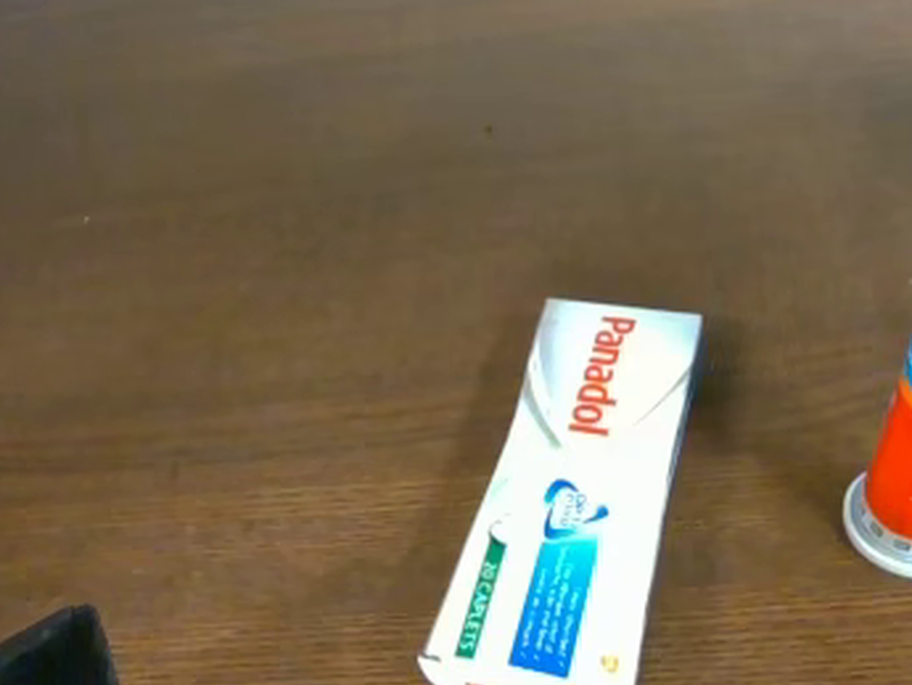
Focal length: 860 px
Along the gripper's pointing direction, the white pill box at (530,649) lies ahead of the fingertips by 0.08 metres.
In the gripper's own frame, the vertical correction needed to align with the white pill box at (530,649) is 0.08 metres down.
